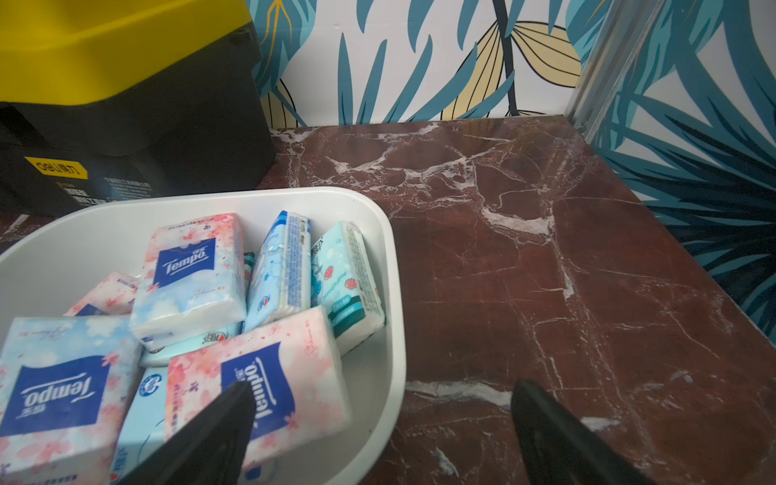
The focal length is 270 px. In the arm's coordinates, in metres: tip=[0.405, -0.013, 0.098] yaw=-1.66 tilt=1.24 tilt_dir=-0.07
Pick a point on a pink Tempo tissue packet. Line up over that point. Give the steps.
Pink Tempo tissue packet: pixel (284, 356)
Spot straight below the gripper: (384, 410)
Error right in the picture ≈ -0.047 m
Error up in the picture ≈ 0.021 m
Picture right, in the arm's axes = (cos(yaw), sin(yaw)) = (cos(-1.66), sin(-1.66)) = (-0.089, -0.996)
Picture up, in the arm's axes = (-sin(yaw), cos(yaw)) = (0.996, -0.089)
Move = error right × picture right + error up × picture up = -0.047 × (-0.089, -0.996) + 0.021 × (0.996, -0.089) = (0.025, 0.045) m
Goal = tip + move = (0.405, -0.013) + (0.025, 0.045) = (0.430, 0.032) m
Length of the move = √(0.025² + 0.045²) = 0.051 m
Already lined up (within 0.02 m)? 0.051 ≥ 0.02, so no
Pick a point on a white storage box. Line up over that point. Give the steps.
White storage box: pixel (95, 241)
Spot straight below the gripper: (384, 410)
Error right in the picture ≈ -0.211 m
Error up in the picture ≈ 0.104 m
Picture right, in the arm's axes = (cos(yaw), sin(yaw)) = (cos(-1.66), sin(-1.66)) = (-0.089, -0.996)
Picture up, in the arm's axes = (-sin(yaw), cos(yaw)) = (0.996, -0.089)
Move = error right × picture right + error up × picture up = -0.211 × (-0.089, -0.996) + 0.104 × (0.996, -0.089) = (0.122, 0.201) m
Goal = tip + move = (0.405, -0.013) + (0.122, 0.201) = (0.527, 0.188) m
Length of the move = √(0.122² + 0.201²) = 0.235 m
Already lined up (within 0.02 m)? 0.235 ≥ 0.02, so no
